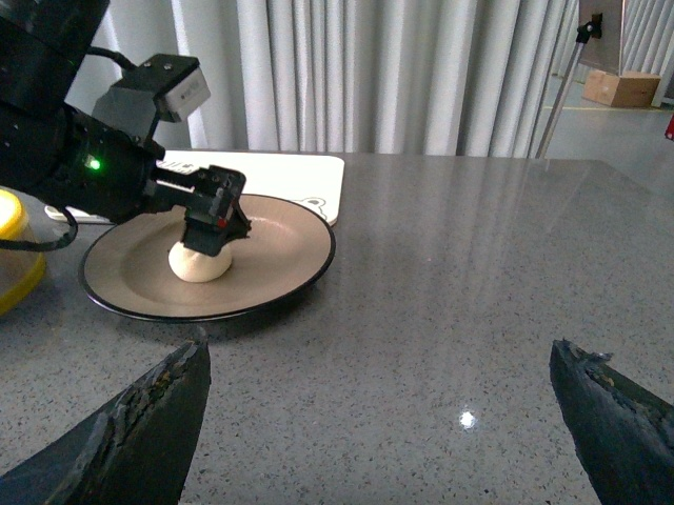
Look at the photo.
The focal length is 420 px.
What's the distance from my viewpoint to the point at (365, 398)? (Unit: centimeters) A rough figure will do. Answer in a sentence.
Measured from the camera, the point at (365, 398) is 30 centimeters away.
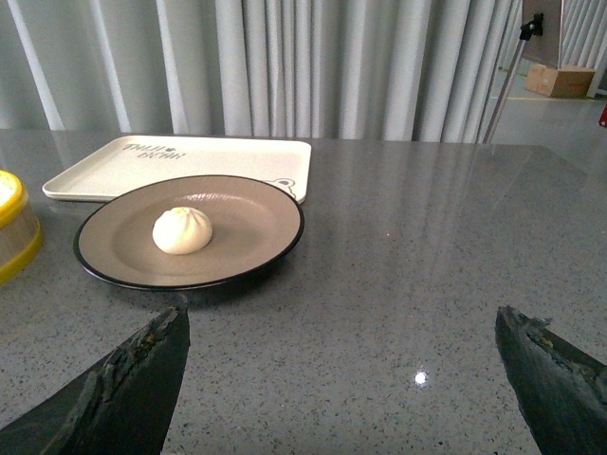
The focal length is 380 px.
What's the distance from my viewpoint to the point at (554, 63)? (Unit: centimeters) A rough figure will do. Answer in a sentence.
Measured from the camera, the point at (554, 63) is 100 centimeters away.
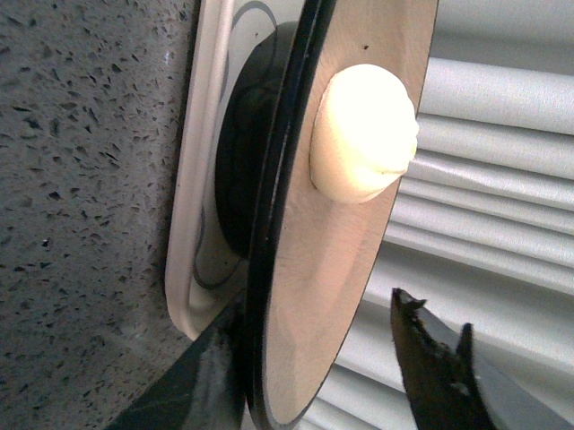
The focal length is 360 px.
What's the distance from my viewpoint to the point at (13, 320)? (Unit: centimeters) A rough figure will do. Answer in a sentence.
Measured from the camera, the point at (13, 320) is 8 centimeters away.
